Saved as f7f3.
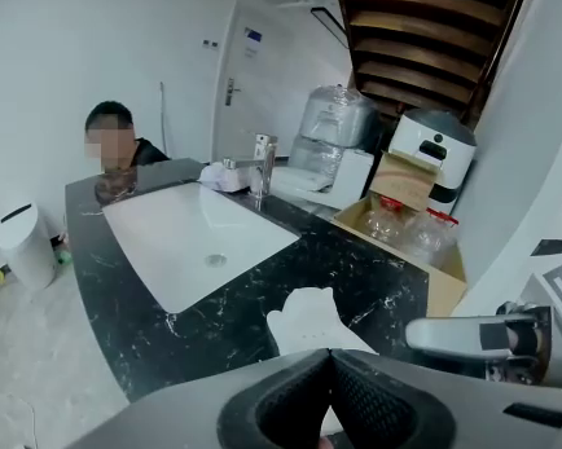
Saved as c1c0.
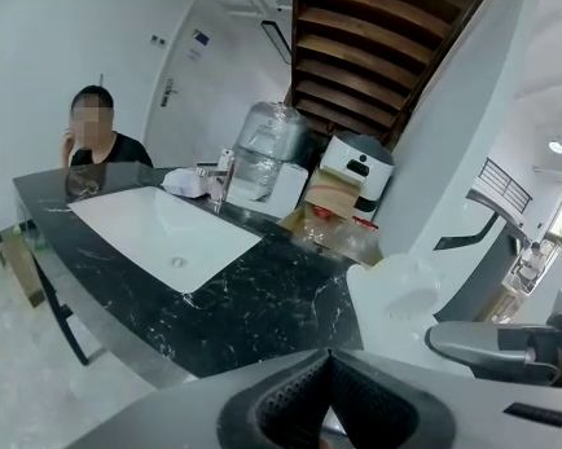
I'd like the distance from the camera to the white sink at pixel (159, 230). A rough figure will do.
42 cm

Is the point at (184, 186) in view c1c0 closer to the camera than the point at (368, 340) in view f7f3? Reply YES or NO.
NO

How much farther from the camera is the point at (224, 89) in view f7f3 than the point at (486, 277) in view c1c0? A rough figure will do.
154 cm

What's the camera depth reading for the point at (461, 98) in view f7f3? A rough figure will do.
126 cm

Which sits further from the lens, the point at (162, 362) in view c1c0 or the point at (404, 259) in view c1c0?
the point at (162, 362) in view c1c0

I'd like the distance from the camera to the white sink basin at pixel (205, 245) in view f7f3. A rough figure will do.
37 cm

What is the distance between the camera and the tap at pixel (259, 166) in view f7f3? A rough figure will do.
53 cm

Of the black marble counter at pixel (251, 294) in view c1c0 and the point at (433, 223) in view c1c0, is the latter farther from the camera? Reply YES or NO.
YES

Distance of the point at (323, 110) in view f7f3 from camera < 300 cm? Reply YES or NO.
YES

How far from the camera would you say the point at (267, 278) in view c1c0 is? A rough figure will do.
37 cm

